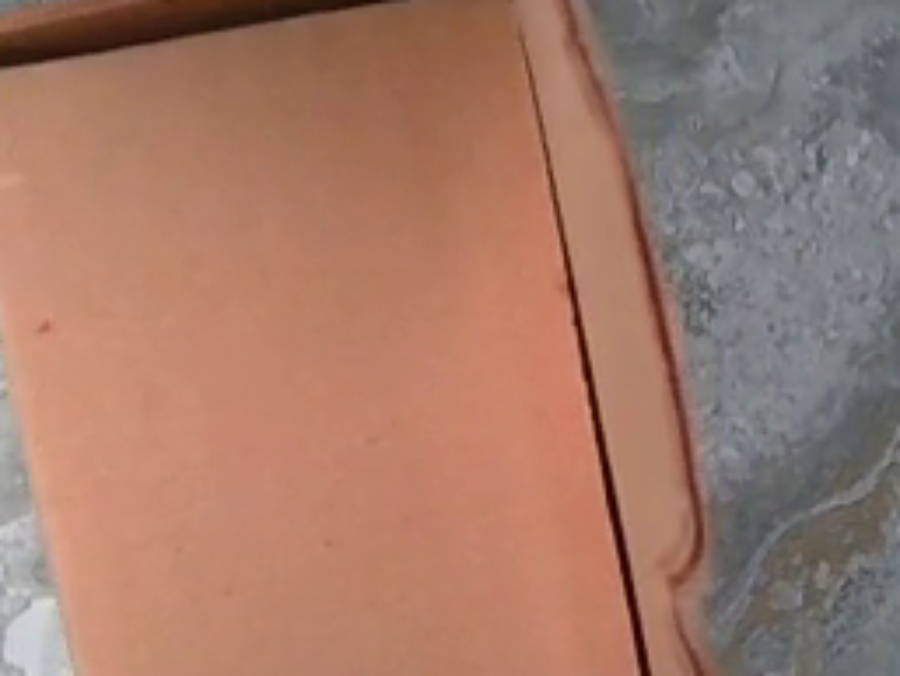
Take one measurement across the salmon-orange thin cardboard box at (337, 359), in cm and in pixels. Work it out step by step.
Physical size ~ 4.3 cm
Opposite edges: (21, 432), (656, 287)
Size in pixels = sqrt((656 - 21)**2 + (432 - 287)**2) = 651 px
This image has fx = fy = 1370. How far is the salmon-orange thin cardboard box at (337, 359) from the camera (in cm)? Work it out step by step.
Depth = focal length * physical size / size in pixels = 1370 * 4.3 / 651 = 9.0 cm
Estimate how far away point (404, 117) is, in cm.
9.0
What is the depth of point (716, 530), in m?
0.213
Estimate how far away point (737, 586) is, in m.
0.214
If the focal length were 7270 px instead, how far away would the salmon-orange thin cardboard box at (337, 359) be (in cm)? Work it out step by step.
Depth = focal length * physical size / size in pixels = 7270 * 4.3 / 651 = 48.0 cm
